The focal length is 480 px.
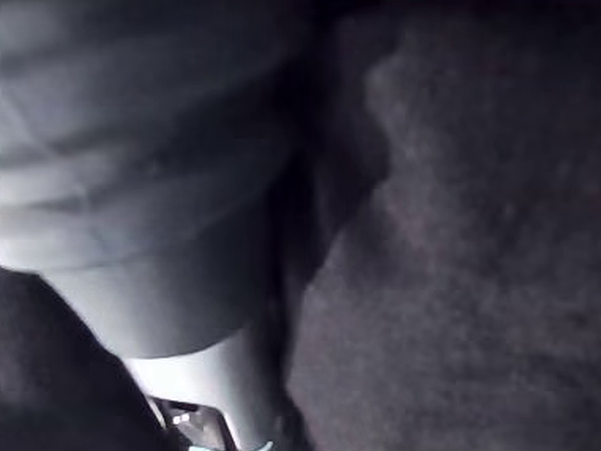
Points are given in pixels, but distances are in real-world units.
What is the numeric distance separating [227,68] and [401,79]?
0.027 metres

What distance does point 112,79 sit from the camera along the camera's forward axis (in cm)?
6.9

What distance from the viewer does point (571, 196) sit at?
77 millimetres

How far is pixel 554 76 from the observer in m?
0.074

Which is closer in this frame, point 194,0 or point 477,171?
point 194,0

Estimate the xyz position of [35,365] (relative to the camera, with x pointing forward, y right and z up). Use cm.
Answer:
(6.5, -3.8, -2.0)

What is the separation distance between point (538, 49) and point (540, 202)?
0.90 inches

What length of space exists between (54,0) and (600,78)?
0.072 m

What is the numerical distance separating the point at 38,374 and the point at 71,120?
0.037 metres

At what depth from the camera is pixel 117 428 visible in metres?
0.071

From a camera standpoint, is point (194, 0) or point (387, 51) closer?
point (194, 0)

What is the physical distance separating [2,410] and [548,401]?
0.257 feet

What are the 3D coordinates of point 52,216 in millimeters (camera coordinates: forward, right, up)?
(73, -38, 1)

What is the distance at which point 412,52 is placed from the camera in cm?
7.4

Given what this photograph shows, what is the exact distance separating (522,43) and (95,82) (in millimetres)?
59

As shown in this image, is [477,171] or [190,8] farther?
[477,171]

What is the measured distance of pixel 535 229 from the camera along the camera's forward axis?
3.14 inches

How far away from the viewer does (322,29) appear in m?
0.078

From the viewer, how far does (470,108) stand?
82 millimetres

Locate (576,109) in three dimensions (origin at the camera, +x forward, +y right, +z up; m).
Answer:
(0.074, 0.041, 0.017)

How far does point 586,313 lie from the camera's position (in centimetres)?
6.8
